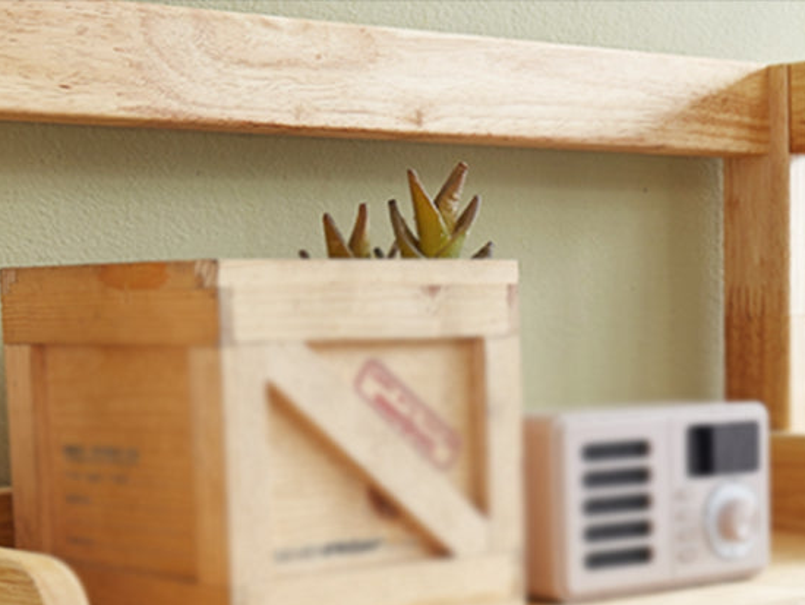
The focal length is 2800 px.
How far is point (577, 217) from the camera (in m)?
1.646
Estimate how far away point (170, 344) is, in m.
1.231
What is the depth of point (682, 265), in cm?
170.5
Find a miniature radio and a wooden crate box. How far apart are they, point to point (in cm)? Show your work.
Miniature radio: at (646, 498), depth ≈ 140.6 cm
Wooden crate box: at (274, 444), depth ≈ 123.4 cm
Gap in the image plane ≈ 17.2 cm
Depth gap = 140.6 - 123.4 = 17.2 cm
Distance = √(gap in the image plane² + depth gap²) = √(17.2² + 17.2²) = 24.3 cm
